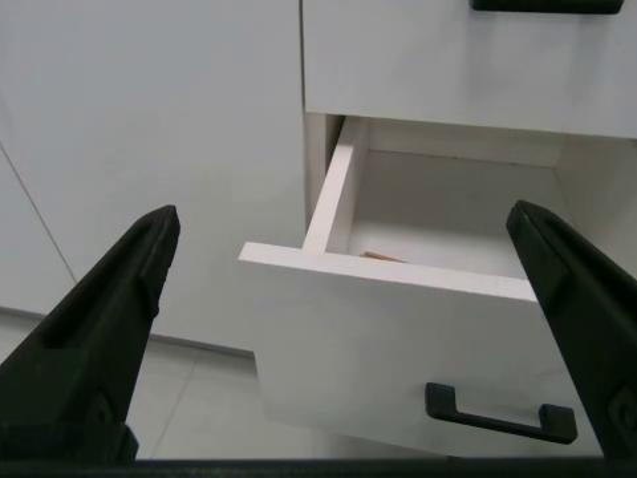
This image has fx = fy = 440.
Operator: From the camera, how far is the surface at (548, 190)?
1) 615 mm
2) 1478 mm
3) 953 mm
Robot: 1)
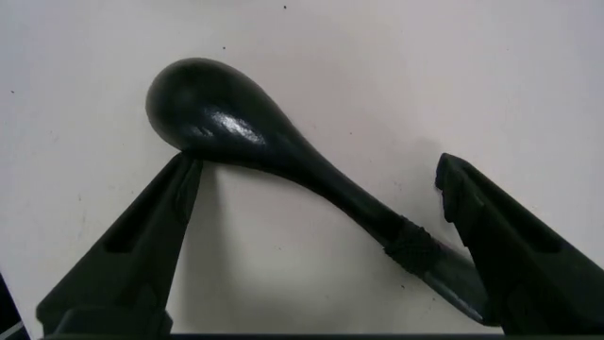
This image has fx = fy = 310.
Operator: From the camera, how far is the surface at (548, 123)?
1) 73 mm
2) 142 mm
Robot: 2)
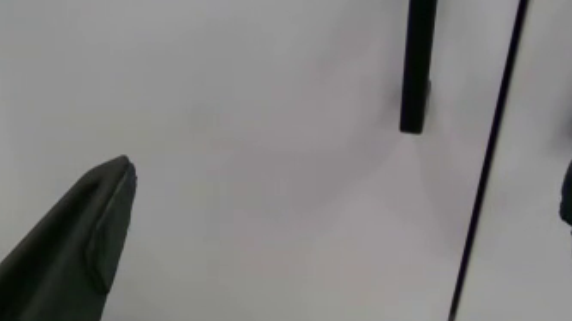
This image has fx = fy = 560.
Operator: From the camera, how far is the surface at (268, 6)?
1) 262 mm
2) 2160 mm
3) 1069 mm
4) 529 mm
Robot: 1)
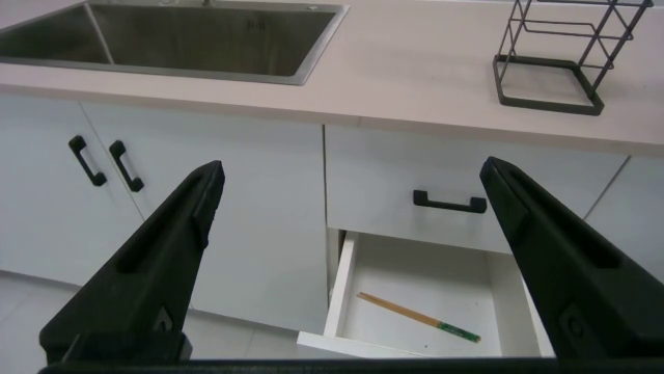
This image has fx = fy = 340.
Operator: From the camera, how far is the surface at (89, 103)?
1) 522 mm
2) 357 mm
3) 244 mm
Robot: 1)
